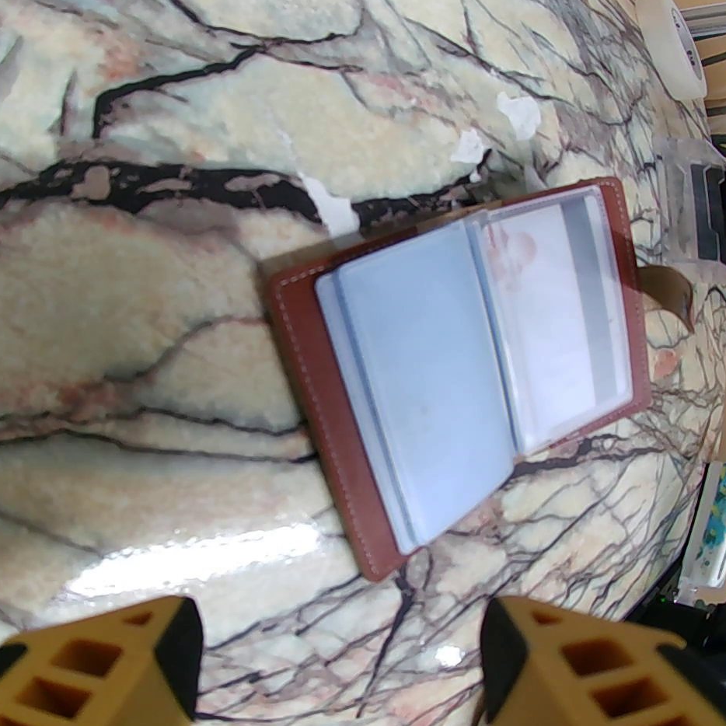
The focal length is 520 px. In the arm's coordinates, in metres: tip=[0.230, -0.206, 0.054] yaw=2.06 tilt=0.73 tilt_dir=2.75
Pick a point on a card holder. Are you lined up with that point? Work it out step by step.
Card holder: pixel (459, 373)
Where the gripper would land if it went straight down: (211, 531)
Offset right in the picture ≈ 0.082 m
Offset up in the picture ≈ 0.041 m
Picture right, in the arm's axes = (cos(yaw), sin(yaw)) = (cos(2.06), sin(2.06)) = (-0.470, 0.883)
Picture up, in the arm's axes = (-sin(yaw), cos(yaw)) = (-0.883, -0.470)
Move = offset right × picture right + offset up × picture up = 0.082 × (-0.470, 0.883) + 0.041 × (-0.883, -0.470) = (-0.075, 0.053) m
Goal = tip + move = (0.230, -0.206) + (-0.075, 0.053) = (0.155, -0.153) m
Distance to move = √((-0.075)² + 0.053²) = 0.092 m
Lined up (within 0.02 m)? 0.092 ≥ 0.02, so no
